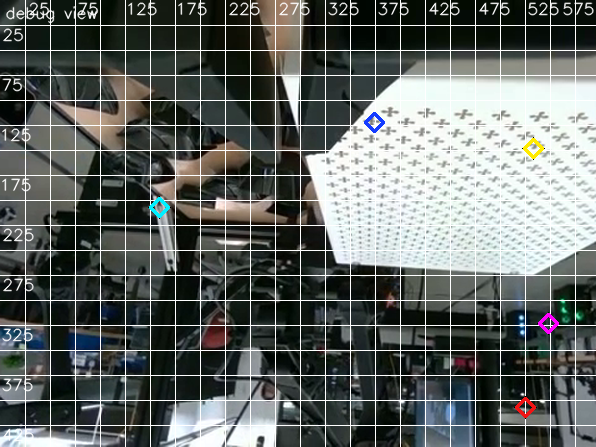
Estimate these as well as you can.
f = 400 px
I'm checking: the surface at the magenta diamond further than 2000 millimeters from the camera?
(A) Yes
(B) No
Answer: (A)
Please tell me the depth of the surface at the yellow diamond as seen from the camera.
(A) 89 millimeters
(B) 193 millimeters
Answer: (B)
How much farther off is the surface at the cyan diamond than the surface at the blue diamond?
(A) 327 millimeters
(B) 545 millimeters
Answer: (B)
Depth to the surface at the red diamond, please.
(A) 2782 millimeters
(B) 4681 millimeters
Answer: (B)
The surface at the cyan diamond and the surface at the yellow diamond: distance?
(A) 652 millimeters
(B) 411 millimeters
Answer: (A)
